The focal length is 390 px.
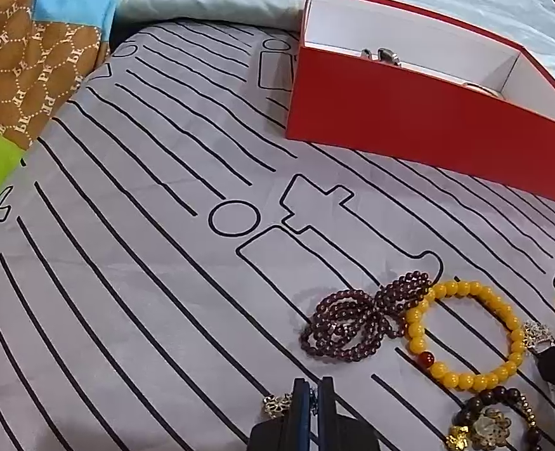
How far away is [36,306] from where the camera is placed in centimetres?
15.2

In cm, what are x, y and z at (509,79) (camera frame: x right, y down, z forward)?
(24.5, -17.1, 35.3)

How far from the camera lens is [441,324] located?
172 mm

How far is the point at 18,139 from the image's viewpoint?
28.6 centimetres

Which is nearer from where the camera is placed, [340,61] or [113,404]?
[113,404]

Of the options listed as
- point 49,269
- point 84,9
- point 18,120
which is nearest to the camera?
point 49,269

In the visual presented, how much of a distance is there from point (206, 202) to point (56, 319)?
0.315ft

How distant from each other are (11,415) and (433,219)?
0.237m

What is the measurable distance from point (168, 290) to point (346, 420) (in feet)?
0.338

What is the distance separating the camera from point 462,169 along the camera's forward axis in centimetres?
24.7

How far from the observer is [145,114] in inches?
9.89

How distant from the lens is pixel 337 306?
0.550 ft

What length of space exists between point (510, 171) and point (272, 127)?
169 mm

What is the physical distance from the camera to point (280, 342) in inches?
6.20

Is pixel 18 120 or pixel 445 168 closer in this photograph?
pixel 445 168

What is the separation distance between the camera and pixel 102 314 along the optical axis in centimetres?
15.4

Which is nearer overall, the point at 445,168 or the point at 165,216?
the point at 165,216

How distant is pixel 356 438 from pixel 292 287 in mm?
96

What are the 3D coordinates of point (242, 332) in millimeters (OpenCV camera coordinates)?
(-15, 44, 159)

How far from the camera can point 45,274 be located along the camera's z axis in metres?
0.163

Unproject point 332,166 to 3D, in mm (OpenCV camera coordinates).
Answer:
(33, -36, 235)

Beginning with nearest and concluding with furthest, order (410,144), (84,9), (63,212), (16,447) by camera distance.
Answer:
(16,447)
(63,212)
(410,144)
(84,9)

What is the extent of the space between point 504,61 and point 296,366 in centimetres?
38.4
